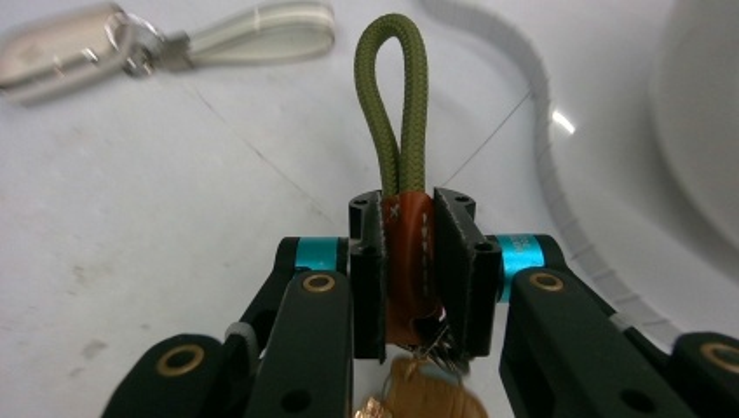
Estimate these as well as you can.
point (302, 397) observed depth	5 cm.
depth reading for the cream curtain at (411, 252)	Not in view.
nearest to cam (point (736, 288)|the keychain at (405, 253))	The keychain at (405, 253).
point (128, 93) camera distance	19 cm.
